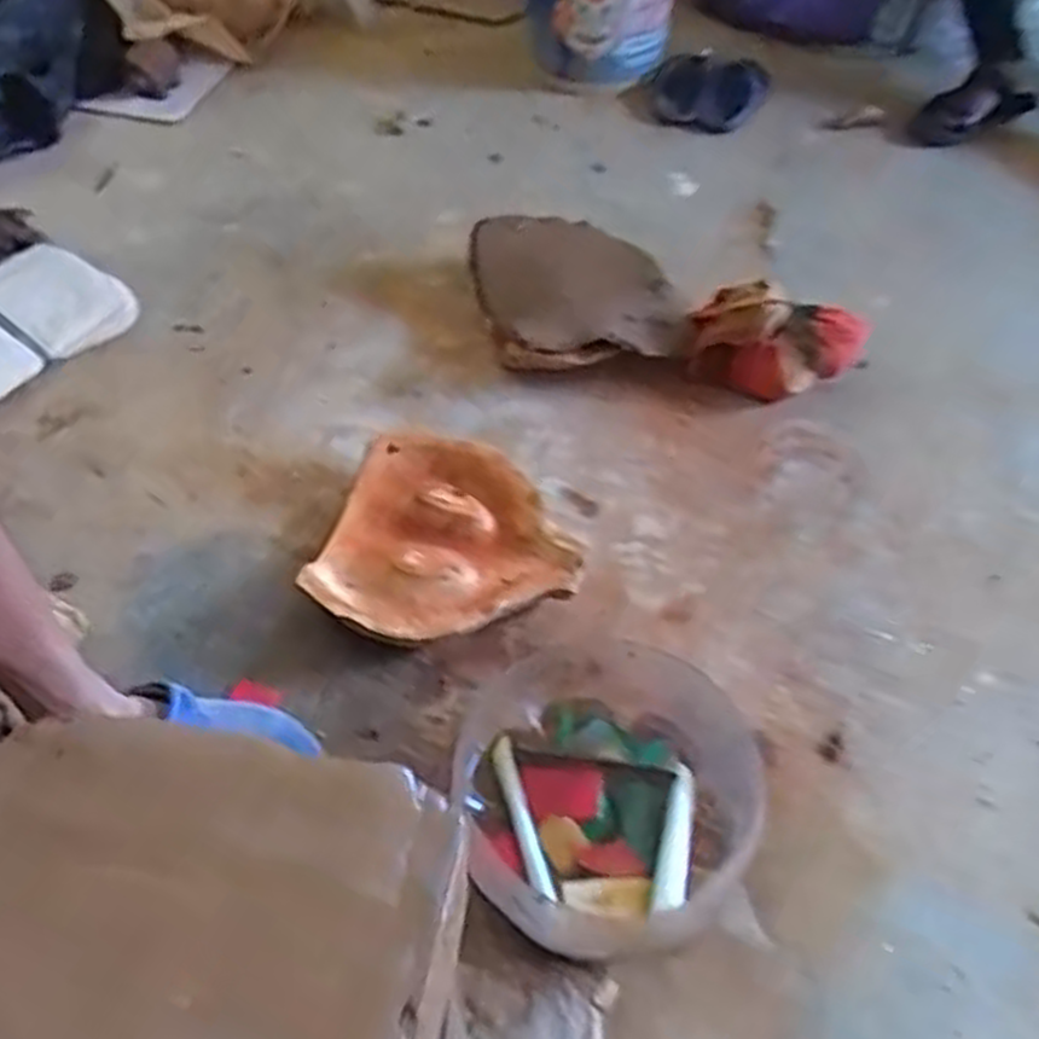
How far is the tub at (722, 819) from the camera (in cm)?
79.2
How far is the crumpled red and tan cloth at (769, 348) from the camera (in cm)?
120.2
